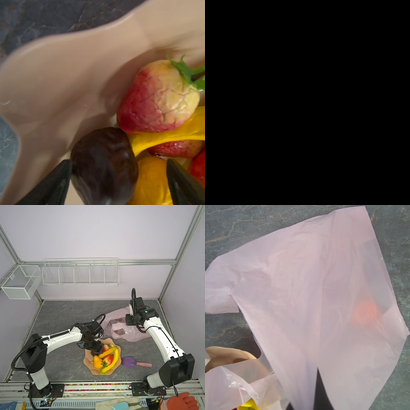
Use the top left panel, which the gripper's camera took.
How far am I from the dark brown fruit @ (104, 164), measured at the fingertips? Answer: Approx. 1.5 cm
